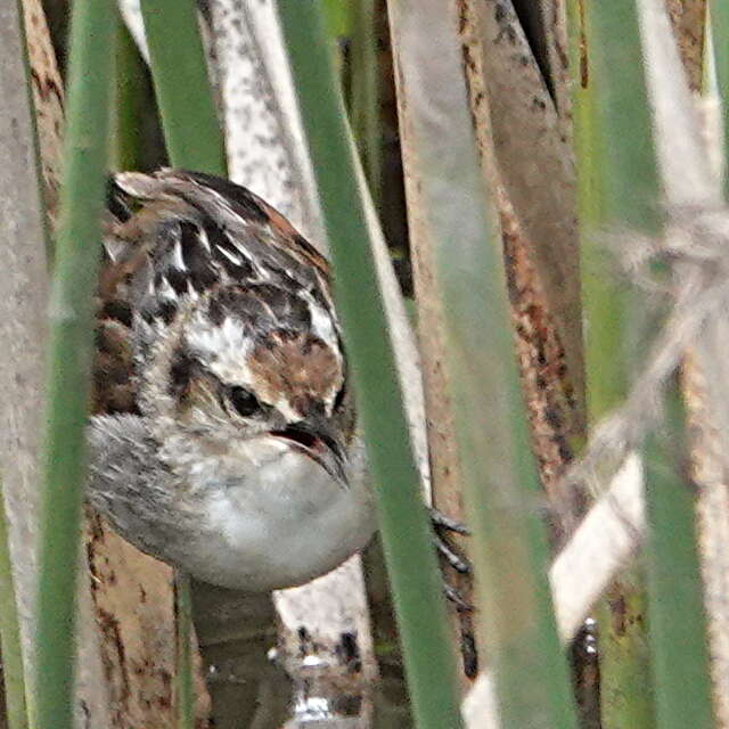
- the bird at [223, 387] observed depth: 15 in
